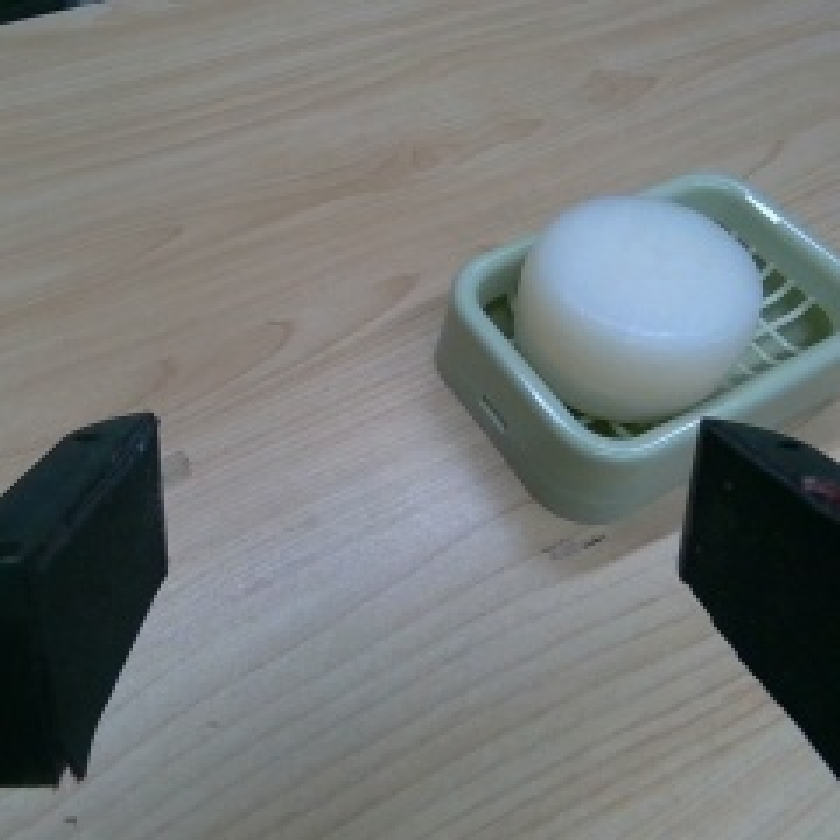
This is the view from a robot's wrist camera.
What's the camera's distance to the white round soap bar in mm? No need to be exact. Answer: 204 millimeters
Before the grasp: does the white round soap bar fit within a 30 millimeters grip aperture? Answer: No
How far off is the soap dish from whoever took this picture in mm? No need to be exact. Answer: 202 millimeters
